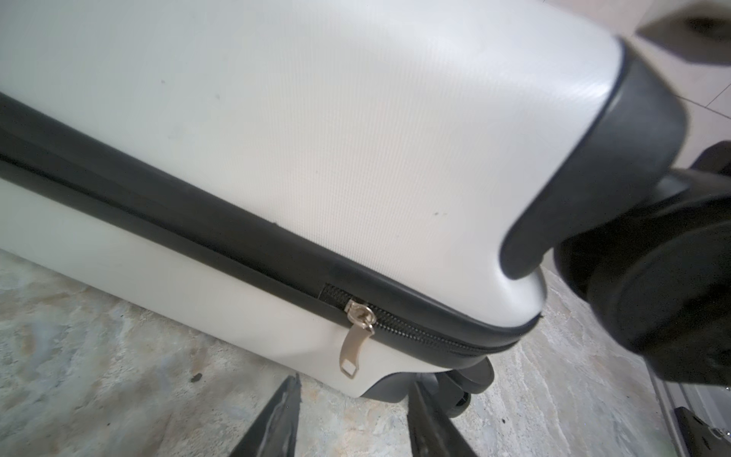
- depth from camera for the point at (505,432)
(A) 32.4 centimeters
(B) 14.9 centimeters
(C) 22.0 centimeters
- (C) 22.0 centimeters
- depth from camera for the point at (244,212)
(A) 3.4 centimeters
(B) 5.7 centimeters
(C) 9.3 centimeters
(D) 2.1 centimeters
- (C) 9.3 centimeters
- depth from camera for the point at (316,296)
(A) 6.3 centimeters
(B) 11.3 centimeters
- (B) 11.3 centimeters
- depth from camera for the point at (113,412)
(A) 48.4 centimeters
(B) 31.9 centimeters
(C) 21.0 centimeters
(D) 13.9 centimeters
- (D) 13.9 centimeters
- depth from camera for the point at (602,211)
(A) 5.2 centimeters
(B) 10.6 centimeters
(C) 7.4 centimeters
(D) 15.0 centimeters
- (C) 7.4 centimeters
- depth from camera for the point at (475,267)
(A) 6.3 centimeters
(B) 9.1 centimeters
- (B) 9.1 centimeters
- Can you tell how far the point at (297,318) is from the camera?
(A) 21.9 centimeters
(B) 13.8 centimeters
- (B) 13.8 centimeters
